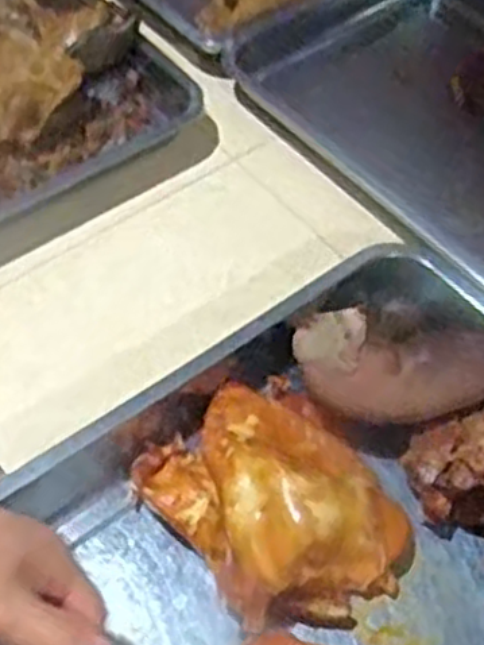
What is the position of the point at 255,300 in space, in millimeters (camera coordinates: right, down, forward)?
(10, -16, 688)

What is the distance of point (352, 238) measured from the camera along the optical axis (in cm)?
71.6

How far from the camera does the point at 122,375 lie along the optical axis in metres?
0.640

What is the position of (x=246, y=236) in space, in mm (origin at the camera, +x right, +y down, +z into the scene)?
(3, -66, 722)

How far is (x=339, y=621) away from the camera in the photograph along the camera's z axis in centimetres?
51.3

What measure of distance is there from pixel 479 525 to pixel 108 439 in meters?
0.234

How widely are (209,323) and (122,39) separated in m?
0.271

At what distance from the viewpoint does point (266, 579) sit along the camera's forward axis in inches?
19.85

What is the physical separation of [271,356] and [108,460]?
0.131 meters

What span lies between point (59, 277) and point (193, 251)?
0.341 ft

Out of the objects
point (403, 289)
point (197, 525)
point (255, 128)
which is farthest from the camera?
point (255, 128)

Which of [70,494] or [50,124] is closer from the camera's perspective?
[70,494]

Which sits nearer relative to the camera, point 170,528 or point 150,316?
point 170,528

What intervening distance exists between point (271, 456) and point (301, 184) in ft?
0.939

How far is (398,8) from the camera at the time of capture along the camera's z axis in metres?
0.896

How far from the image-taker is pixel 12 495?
527mm

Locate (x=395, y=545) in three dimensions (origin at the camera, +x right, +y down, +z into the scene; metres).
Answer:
(0.092, 0.133, 0.533)

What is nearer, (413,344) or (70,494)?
(70,494)

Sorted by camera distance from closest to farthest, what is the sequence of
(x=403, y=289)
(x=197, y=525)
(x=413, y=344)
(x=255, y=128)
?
(x=197, y=525) < (x=413, y=344) < (x=403, y=289) < (x=255, y=128)

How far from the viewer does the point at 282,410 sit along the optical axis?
0.594m

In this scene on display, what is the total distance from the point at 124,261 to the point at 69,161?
10.5 centimetres

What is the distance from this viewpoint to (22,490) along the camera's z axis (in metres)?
0.531

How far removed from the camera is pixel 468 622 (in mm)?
526
